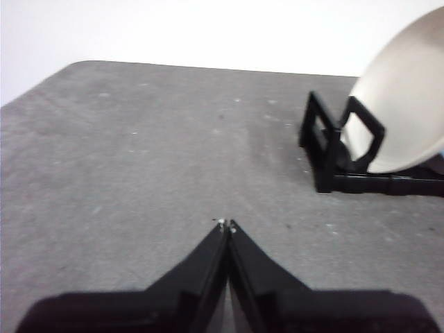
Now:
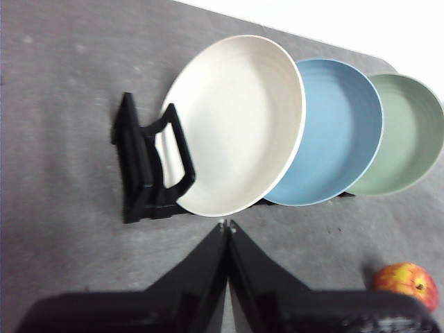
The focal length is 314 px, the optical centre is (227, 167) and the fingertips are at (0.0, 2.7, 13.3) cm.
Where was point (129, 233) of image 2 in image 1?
[322, 197]
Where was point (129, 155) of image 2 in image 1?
[316, 140]
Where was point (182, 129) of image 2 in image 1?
[366, 107]
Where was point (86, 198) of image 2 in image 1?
[282, 174]
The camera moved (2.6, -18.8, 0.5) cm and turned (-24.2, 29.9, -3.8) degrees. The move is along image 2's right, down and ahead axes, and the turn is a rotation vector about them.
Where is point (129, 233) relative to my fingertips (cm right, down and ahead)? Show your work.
Same point in image 1: (322, 197)
Lens distortion: small
With the camera's turn undone = (322, 197) rotated by (24.2, -29.9, 3.8) degrees = (155, 59)
Shift in y = 59 - 233 = -174 px
Pixels from centre = 59 - 167 = -108 px
Depth = (focal length * move down - pixels from centre * move ahead) / shift = (314 * (-18.8) - (-108) * 0.5) / (-174) = (-5903.2 - (-54)) / (-174) = -5849.2 / (-174) = 33.6 cm
Right of the camera = (x - centre x) * depth / focal length = (129 - 227) * 33.6 / 314 = -10.5 cm
Down from the camera = (y - centre y) * depth / focal length = (233 - 167) * 33.6 / 314 = 7.1 cm
Offset = (right, down, depth) - fingertips = (-10.5, 7.1, 33.6) - (0.0, 2.7, 13.3) = (-10.5, 4.4, 20.3) cm
Between the fingers? no
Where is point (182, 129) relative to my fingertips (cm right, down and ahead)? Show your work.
Same point in image 1: (366, 107)
Lens distortion: small
With the camera's turn undone = (366, 107) rotated by (24.2, -29.9, 3.8) degrees = (209, -36)
Shift in y = -36 - 129 = -165 px
Pixels from centre = -36 - 167 = -203 px
Depth = (focal length * move down - pixels from centre * move ahead) / shift = (314 * (-18.8) - (-203) * 0.5) / (-165) = (-5903.2 - (-101.5)) / (-165) = -5801.7 / (-165) = 35.2 cm
Right of the camera = (x - centre x) * depth / focal length = (182 - 227) * 35.2 / 314 = -5.0 cm
Down from the camera = (y - centre y) * depth / focal length = (129 - 167) * 35.2 / 314 = -4.3 cm
Offset = (right, down, depth) - fingertips = (-5.0, -4.3, 35.2) - (0.0, 2.7, 13.3) = (-5.0, -7.0, 21.9) cm
Between the fingers? no
